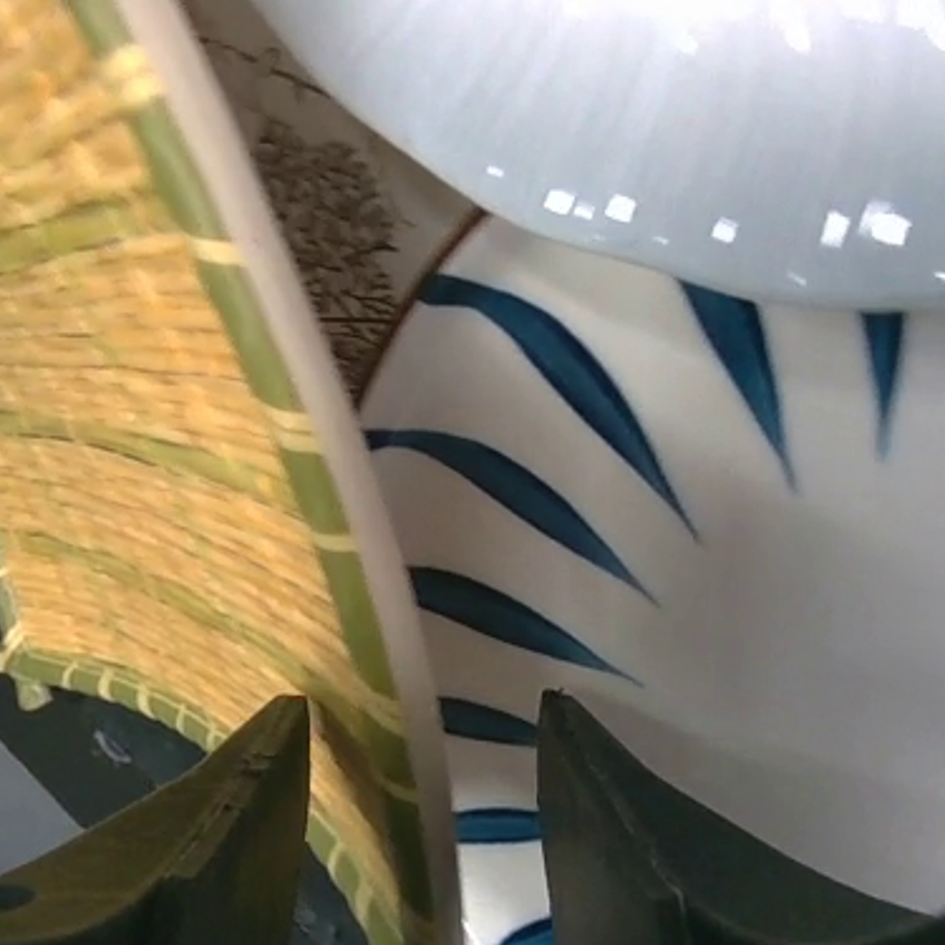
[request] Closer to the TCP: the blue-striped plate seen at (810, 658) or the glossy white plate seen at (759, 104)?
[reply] I'd say the blue-striped plate.
